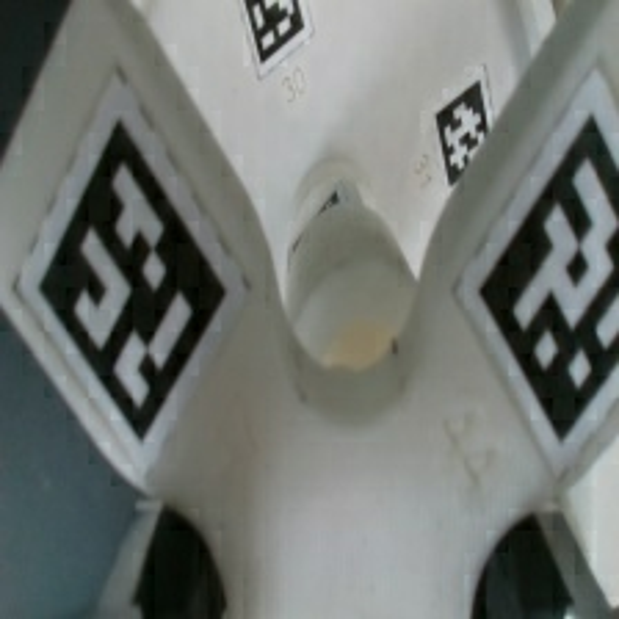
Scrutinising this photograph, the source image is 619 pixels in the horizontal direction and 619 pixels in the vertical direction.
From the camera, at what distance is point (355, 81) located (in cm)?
19.0

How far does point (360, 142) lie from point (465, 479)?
13.8cm

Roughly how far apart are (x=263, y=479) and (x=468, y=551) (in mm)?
34

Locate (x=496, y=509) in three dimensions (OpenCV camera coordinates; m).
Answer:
(0.029, 0.019, 0.071)

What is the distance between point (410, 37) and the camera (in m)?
0.188

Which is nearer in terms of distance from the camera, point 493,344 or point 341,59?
point 493,344

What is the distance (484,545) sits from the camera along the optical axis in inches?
2.84

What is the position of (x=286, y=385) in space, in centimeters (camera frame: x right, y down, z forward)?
(-0.4, 0.7, 6.6)

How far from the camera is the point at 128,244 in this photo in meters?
0.060

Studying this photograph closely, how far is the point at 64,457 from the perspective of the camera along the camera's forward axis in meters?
0.221

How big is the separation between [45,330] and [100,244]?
0.45 inches

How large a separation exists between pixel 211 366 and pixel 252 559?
0.021 metres

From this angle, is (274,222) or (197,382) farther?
(274,222)

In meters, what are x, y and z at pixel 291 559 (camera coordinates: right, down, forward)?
(-0.004, 0.024, 0.073)

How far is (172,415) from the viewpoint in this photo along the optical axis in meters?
0.066

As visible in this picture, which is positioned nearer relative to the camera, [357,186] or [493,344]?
[493,344]

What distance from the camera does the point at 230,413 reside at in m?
0.067

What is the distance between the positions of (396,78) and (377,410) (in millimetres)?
141

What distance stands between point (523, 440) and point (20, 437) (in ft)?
0.767

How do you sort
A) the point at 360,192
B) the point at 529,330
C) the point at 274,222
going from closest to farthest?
1. the point at 529,330
2. the point at 360,192
3. the point at 274,222

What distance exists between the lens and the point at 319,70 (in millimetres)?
188

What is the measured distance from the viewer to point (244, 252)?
6.2 cm

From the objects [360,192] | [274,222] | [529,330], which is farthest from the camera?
[274,222]
